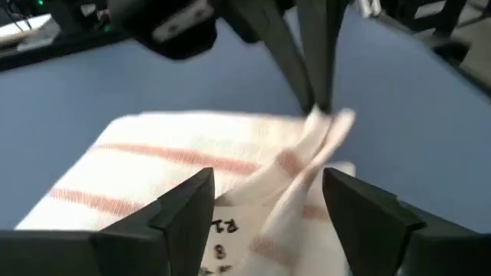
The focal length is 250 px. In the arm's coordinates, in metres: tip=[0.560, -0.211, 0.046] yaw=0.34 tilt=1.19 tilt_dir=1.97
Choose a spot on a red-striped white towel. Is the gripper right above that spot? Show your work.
Red-striped white towel: pixel (266, 152)
Going straight down, the gripper lands at: (275, 211)
Error right in the image ~ -0.001 m
Error up in the image ~ 0.041 m
Image right, in the arm's axes = (cos(yaw), sin(yaw)) = (cos(0.34), sin(0.34)) = (0.943, 0.333)
Image up, in the arm's axes = (-sin(yaw), cos(yaw)) = (-0.333, 0.943)
Move = error right * image right + error up * image up = -0.001 * (0.943, 0.333) + 0.041 * (-0.333, 0.943) = (-0.015, 0.038) m
New position = tip + move = (0.560, -0.211) + (-0.015, 0.038) = (0.545, -0.173) m
Length of the move = sqrt((-0.015)**2 + 0.038**2) = 0.041 m
Lined up (within 0.02 m)? 0.041 >= 0.02, so no
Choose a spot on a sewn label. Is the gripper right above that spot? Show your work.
Sewn label: pixel (238, 221)
Going straight down, the gripper lands at: (275, 211)
Error right in the image ~ -0.020 m
Error up in the image ~ -0.002 m
Image right, in the arm's axes = (cos(yaw), sin(yaw)) = (cos(0.34), sin(0.34)) = (0.943, 0.333)
Image up, in the arm's axes = (-sin(yaw), cos(yaw)) = (-0.333, 0.943)
Move = error right * image right + error up * image up = -0.020 * (0.943, 0.333) + (-0.002) * (-0.333, 0.943) = (-0.018, -0.009) m
New position = tip + move = (0.560, -0.211) + (-0.018, -0.009) = (0.542, -0.220) m
Length of the move = sqrt((-0.018)**2 + (-0.009)**2) = 0.02012 m
Lined up (within 0.02 m)? 0.02012 >= 0.02, so no
